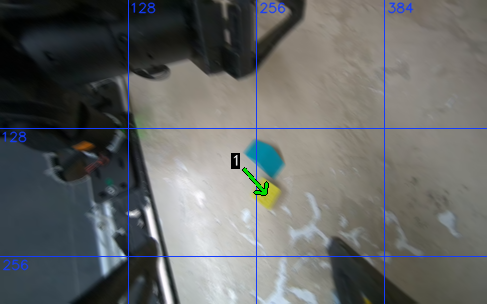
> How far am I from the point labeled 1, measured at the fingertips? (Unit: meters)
Around 0.14 meters.
